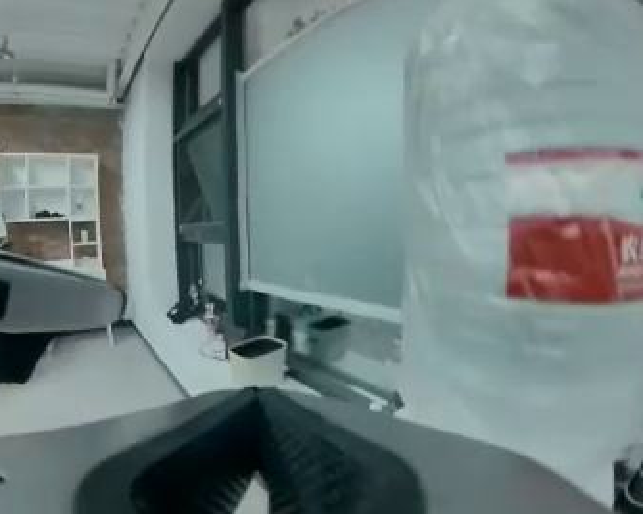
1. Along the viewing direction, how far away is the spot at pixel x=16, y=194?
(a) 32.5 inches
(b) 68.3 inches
b
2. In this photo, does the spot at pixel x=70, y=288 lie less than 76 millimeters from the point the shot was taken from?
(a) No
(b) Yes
a
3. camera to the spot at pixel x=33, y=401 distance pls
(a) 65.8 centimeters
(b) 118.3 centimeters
b
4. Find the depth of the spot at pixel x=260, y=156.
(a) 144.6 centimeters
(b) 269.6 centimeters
a
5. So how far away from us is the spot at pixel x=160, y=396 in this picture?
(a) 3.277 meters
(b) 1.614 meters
b
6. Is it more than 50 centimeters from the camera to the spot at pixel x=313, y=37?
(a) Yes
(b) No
a
